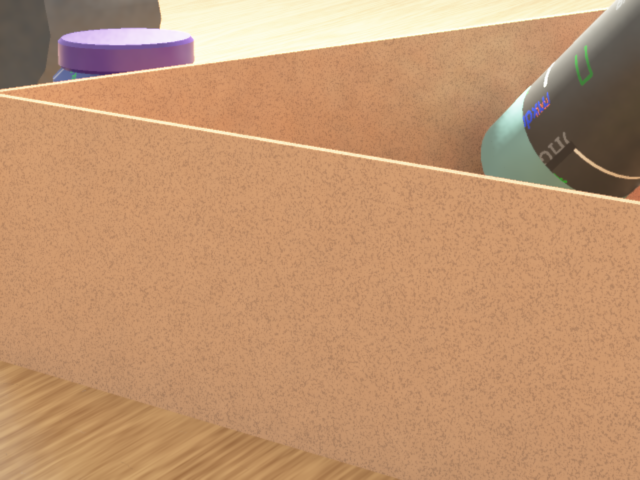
Which sits in front relative to the camera, the point at (415, 28) or the point at (347, 148)? -> The point at (347, 148)
Let me know the depth of the point at (55, 423). (in inches) -> 37.6in
Measure the point at (415, 28) to the point at (347, 148), straight line. (in inches) -> 40.9in
From the camera, how far is the point at (45, 5)? (in inches) -> 53.7in
which one closer to camera, the point at (118, 442) or the point at (244, 125)? -> The point at (118, 442)
Tell me how far into the scene the point at (125, 356) sits, measured from the camera. (in inches) -> 38.9in
Distance from the point at (45, 5) to the point at (125, 356)? (in inches) -> 16.7in
